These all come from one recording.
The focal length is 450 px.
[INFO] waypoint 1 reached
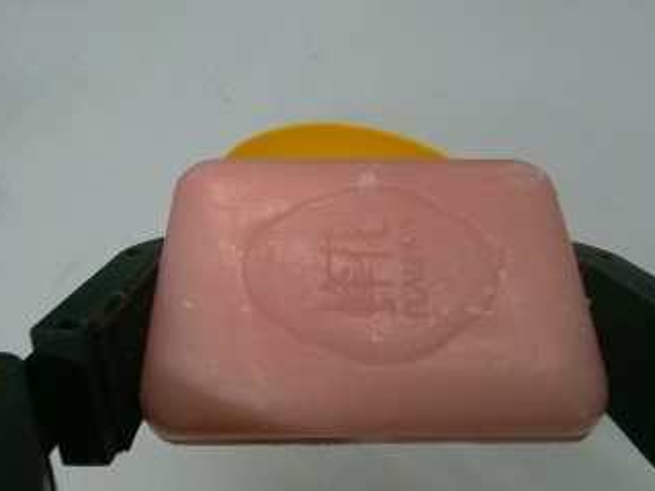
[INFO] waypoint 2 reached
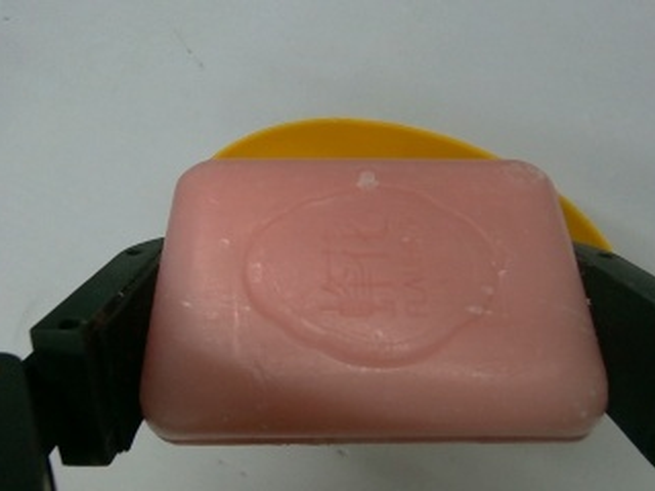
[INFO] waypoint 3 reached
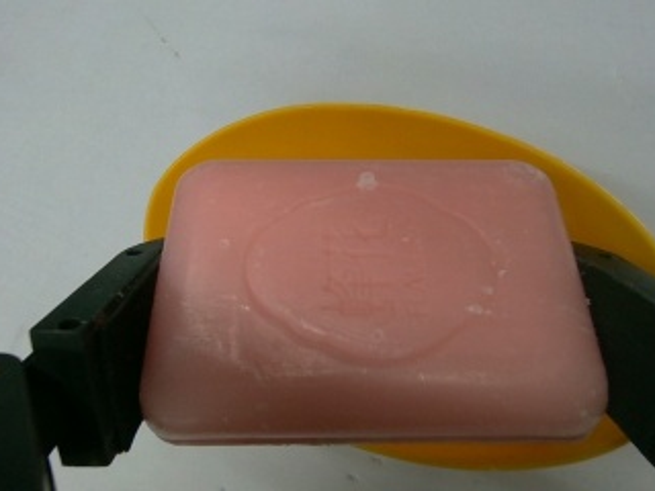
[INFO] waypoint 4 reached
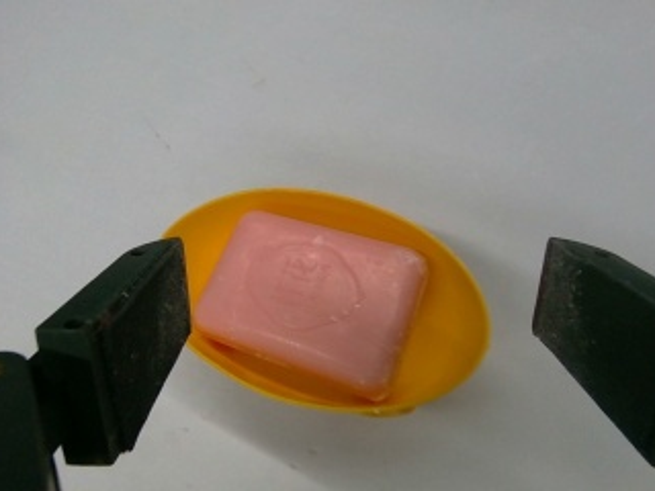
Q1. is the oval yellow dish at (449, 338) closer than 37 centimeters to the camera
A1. Yes.

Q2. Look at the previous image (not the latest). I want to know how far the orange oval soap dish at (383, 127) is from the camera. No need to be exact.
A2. 11 centimeters.

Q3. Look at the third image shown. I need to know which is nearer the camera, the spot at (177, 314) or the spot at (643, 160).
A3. The spot at (177, 314).

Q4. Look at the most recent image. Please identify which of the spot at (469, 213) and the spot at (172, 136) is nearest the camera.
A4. The spot at (469, 213).

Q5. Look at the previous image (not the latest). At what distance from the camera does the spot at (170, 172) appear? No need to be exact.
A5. 13 centimeters.

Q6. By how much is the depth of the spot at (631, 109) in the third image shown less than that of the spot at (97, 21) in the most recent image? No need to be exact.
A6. 20 centimeters.

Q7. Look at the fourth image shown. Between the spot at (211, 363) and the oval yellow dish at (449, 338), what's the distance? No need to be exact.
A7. 8 centimeters.

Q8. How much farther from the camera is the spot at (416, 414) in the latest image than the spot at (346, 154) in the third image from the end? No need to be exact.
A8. 4 centimeters.

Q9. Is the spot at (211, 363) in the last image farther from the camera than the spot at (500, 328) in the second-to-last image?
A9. Yes.

